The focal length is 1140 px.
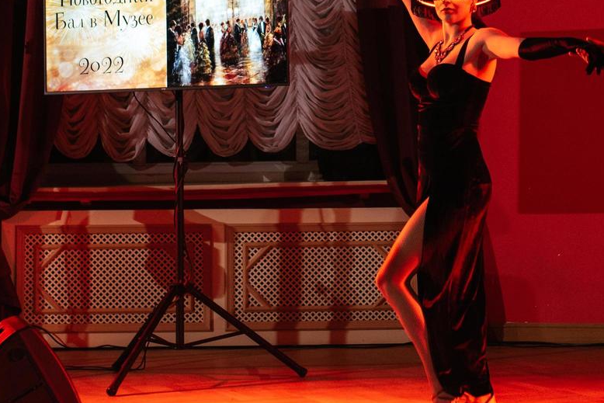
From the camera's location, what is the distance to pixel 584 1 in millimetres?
5790

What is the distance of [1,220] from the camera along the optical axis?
19.9 feet

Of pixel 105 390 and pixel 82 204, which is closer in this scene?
pixel 105 390

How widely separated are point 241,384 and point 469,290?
149cm

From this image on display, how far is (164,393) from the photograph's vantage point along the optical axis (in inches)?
178

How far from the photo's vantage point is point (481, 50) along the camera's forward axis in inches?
135

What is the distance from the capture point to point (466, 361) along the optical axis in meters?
3.49

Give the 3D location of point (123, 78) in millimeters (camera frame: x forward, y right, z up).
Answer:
(5023, -775, 534)

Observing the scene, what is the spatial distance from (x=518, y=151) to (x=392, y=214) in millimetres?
739

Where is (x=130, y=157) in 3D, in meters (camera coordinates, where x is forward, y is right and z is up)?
(6.27, -0.92, 0.24)

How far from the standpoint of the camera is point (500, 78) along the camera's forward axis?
5.96 m

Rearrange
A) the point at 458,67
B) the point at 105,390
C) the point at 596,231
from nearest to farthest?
1. the point at 458,67
2. the point at 105,390
3. the point at 596,231

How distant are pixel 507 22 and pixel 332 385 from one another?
236cm

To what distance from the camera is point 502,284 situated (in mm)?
5954

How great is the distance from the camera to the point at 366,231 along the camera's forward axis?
6.01 m

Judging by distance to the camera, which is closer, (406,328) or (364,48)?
(406,328)

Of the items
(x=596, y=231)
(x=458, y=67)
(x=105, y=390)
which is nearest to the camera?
(x=458, y=67)

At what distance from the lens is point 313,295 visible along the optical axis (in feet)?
19.9

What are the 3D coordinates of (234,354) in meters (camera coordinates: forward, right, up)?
(5.68, -0.33, -0.75)

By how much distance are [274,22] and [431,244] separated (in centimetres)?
171

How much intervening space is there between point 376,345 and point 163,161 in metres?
1.53

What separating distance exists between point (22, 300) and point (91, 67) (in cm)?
166

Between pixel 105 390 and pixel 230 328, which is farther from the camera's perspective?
pixel 230 328
